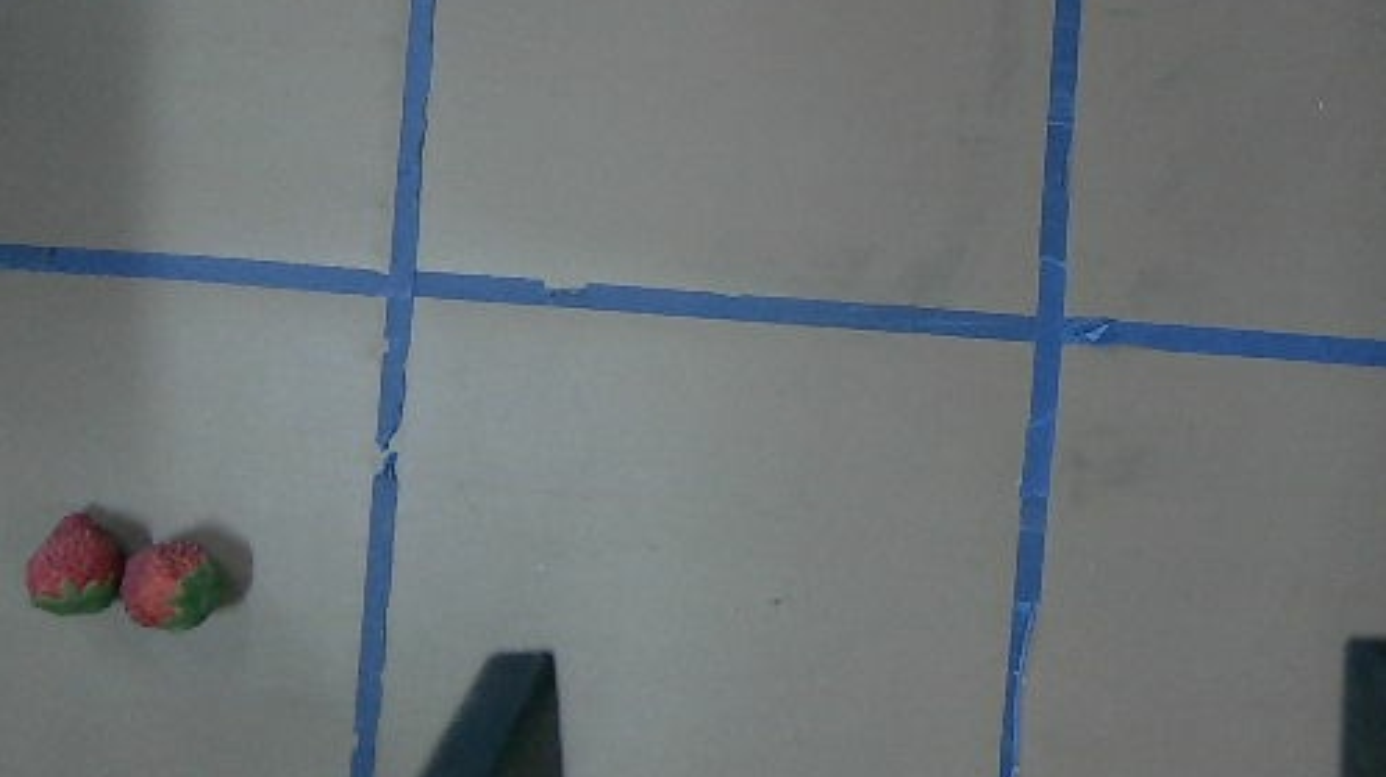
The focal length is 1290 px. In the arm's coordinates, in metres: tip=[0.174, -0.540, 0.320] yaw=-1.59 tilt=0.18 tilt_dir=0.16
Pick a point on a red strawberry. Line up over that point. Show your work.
Red strawberry: at (73, 570)
Going straight down, the gripper lands at: (918, 428)
Offset right in the picture ≈ -0.307 m
Offset up in the picture ≈ -0.044 m
Picture right, in the arm's axes = (cos(yaw), sin(yaw)) = (cos(-1.59), sin(-1.59)) = (-0.019, -1.000)
Picture up, in the arm's axes = (-sin(yaw), cos(yaw)) = (1.000, -0.019)
Move = offset right * picture right + offset up * picture up = -0.307 * (-0.019, -1.000) + (-0.044) * (1.000, -0.019) = (-0.038, 0.308) m
New position = tip + move = (0.174, -0.540) + (-0.038, 0.308) = (0.136, -0.232) m
Distance to move = sqrt((-0.038)^2 + 0.308^2) = 0.310 m
Lined up already (within 0.02 m)? 0.310 >= 0.02, so no
